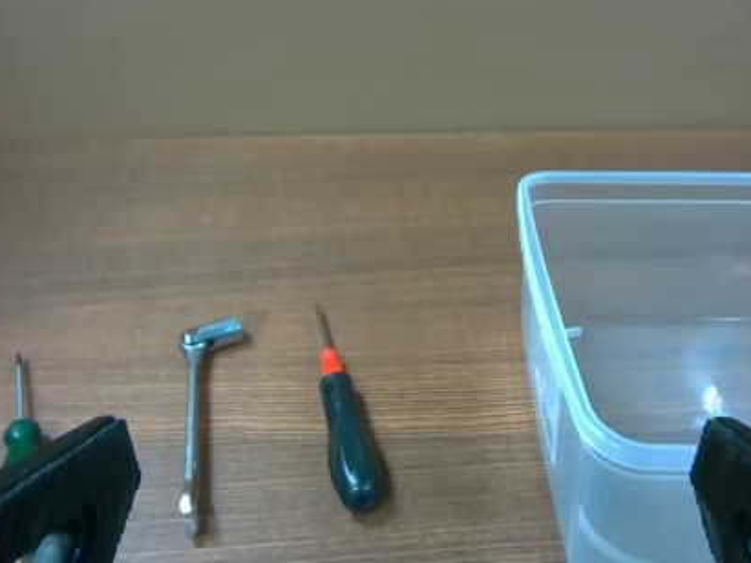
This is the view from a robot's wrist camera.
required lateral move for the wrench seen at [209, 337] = left
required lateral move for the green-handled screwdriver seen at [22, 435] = left
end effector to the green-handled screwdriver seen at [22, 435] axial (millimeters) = 141
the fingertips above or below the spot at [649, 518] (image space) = above
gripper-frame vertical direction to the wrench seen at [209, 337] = down
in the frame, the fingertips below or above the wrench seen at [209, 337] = below
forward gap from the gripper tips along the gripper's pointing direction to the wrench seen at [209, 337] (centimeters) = 21.5
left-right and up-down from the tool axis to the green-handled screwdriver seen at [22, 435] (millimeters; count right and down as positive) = (-192, 139)
